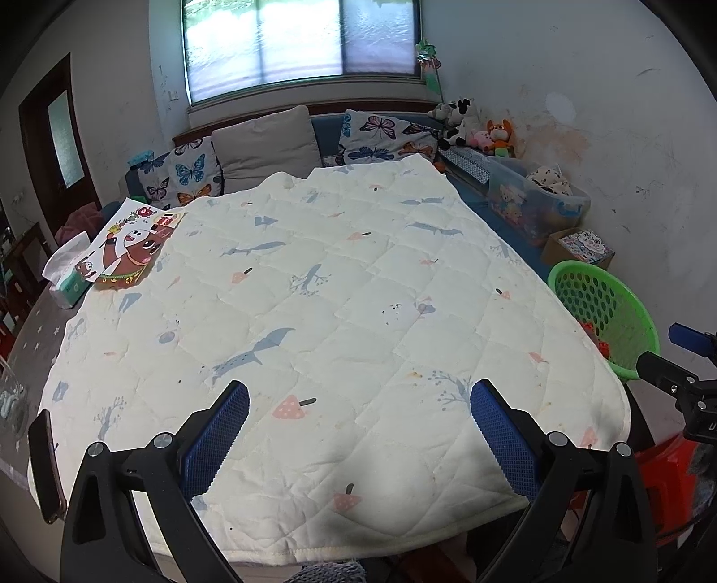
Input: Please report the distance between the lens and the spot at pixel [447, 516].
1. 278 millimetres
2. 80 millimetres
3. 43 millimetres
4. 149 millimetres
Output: 4
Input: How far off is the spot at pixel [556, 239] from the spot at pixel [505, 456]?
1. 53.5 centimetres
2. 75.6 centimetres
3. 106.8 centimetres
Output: 3
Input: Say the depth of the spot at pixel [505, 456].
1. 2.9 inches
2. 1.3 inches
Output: 1
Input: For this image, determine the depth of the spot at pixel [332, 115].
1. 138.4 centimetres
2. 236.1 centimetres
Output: 1
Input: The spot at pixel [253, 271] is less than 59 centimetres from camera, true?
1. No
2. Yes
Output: 2
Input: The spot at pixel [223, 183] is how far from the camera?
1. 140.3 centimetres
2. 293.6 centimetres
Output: 1
